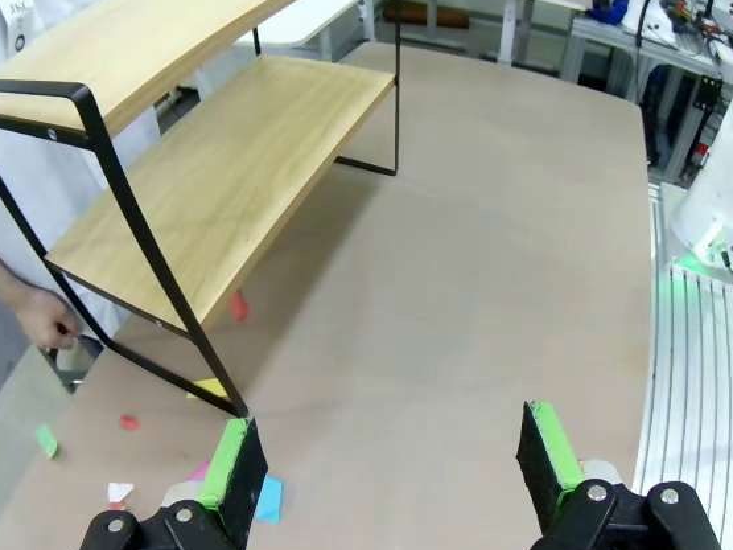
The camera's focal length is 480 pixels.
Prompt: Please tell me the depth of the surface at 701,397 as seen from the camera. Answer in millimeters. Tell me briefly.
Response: The surface at 701,397 sits 590 mm from the camera.

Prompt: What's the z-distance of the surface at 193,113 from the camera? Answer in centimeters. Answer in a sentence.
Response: From where the picture was taken, the surface at 193,113 is about 52.8 cm away.

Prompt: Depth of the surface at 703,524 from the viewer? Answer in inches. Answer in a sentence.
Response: In camera coordinates, the surface at 703,524 has a depth of 2.9 in.

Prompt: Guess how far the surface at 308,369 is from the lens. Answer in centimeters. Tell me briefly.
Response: The surface at 308,369 sits 49.4 cm from the camera.

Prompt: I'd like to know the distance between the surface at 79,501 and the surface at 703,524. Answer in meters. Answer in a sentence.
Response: The actual distance between the surface at 79,501 and the surface at 703,524 is close to 0.522 m.

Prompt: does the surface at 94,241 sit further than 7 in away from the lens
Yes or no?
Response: yes

